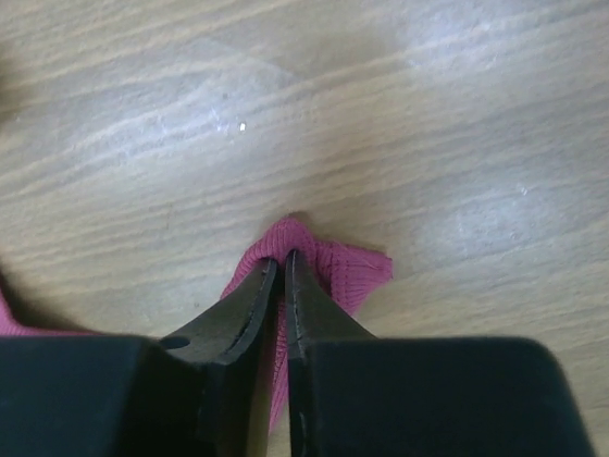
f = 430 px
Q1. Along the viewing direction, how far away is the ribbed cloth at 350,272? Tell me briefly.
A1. The ribbed cloth at 350,272 sits 148 mm from the camera.

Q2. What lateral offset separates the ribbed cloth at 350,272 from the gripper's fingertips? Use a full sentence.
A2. The side-to-side move that centers the gripper on the ribbed cloth at 350,272 is 23 mm right.

